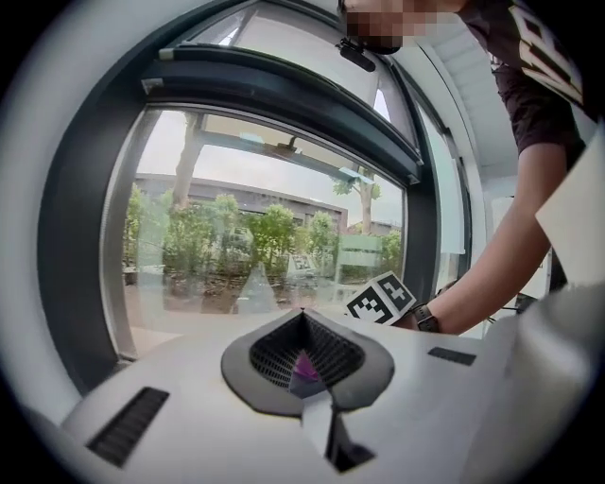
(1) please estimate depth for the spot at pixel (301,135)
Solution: The spot at pixel (301,135) lies at roughly 0.305 m from the camera.
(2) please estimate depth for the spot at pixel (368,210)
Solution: The spot at pixel (368,210) lies at roughly 0.428 m from the camera.
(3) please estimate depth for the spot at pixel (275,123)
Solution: The spot at pixel (275,123) lies at roughly 0.271 m from the camera.
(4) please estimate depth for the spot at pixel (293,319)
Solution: The spot at pixel (293,319) lies at roughly 0.092 m from the camera.
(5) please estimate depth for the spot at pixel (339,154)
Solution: The spot at pixel (339,154) lies at roughly 0.361 m from the camera.
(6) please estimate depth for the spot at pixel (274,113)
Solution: The spot at pixel (274,113) lies at roughly 0.250 m from the camera.
